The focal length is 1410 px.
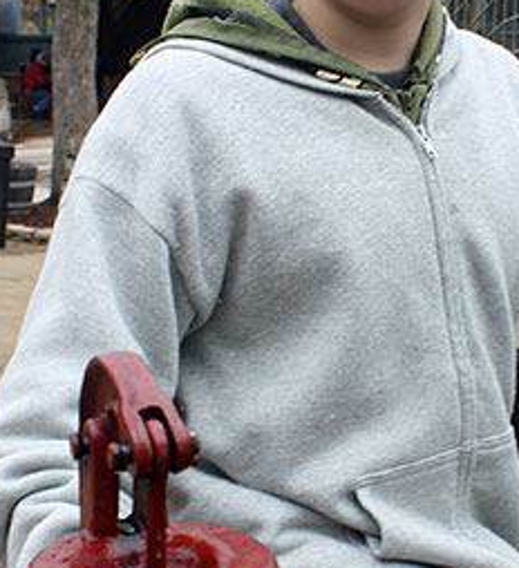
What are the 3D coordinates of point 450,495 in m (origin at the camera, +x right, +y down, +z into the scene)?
(0.23, 0.26, 1.70)

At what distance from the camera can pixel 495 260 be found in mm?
1785

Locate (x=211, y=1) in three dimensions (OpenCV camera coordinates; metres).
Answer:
(-0.06, -0.36, 1.84)

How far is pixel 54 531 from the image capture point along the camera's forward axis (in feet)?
4.50

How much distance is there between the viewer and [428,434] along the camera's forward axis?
168cm

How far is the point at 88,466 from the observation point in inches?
47.4

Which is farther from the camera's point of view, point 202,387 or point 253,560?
point 202,387

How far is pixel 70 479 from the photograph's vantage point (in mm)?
1431

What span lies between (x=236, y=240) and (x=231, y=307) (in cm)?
8

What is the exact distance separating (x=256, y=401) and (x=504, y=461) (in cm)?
34

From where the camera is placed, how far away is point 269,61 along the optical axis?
1773 millimetres

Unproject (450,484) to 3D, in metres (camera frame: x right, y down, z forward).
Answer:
(0.23, 0.24, 1.70)

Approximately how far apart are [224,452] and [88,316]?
9.6 inches

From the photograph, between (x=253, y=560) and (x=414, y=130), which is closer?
(x=253, y=560)

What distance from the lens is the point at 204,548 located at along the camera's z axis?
3.82 feet

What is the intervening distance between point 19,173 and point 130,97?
10.5 metres

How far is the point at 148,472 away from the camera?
1.08 metres

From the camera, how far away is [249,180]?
1671mm

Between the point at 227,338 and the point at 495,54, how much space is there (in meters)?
0.64

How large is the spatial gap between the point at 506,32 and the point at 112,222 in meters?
2.15

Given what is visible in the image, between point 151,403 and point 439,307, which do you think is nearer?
point 151,403
